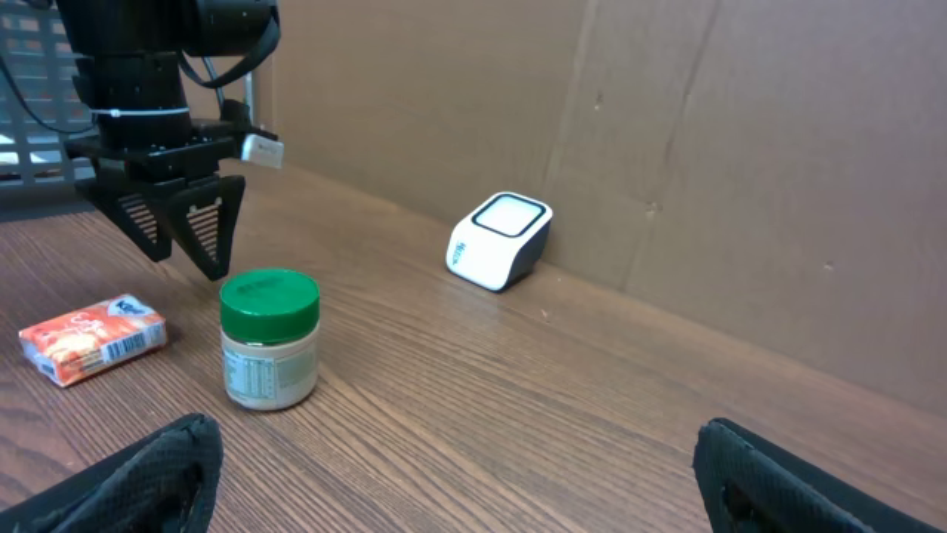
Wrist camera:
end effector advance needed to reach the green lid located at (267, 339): 20 cm
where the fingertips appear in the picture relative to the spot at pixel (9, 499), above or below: above
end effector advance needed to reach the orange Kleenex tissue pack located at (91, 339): 22 cm
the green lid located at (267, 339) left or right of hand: left
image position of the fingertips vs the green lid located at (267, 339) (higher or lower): lower
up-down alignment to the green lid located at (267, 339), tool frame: down: 11 cm
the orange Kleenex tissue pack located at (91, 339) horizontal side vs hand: left
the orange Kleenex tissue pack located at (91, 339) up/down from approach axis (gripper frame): down: 12 cm
